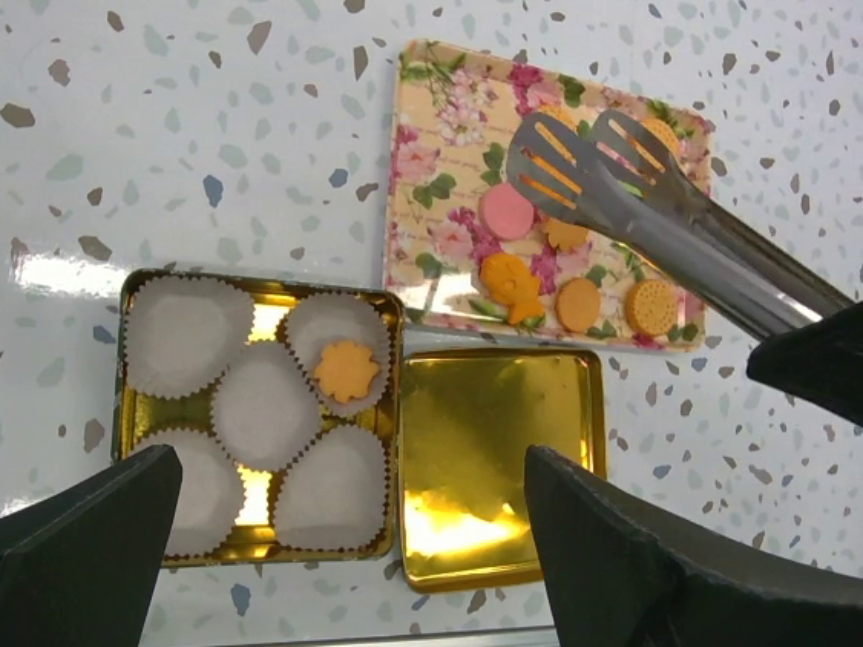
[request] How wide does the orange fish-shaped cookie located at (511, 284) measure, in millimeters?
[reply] 34 mm
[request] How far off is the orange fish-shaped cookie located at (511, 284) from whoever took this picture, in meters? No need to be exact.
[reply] 0.45 m
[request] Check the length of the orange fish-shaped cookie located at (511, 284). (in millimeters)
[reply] 60 mm
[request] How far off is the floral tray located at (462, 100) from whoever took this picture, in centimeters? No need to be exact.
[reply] 46 cm
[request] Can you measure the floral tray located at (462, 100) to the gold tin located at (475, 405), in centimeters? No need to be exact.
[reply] 24 cm
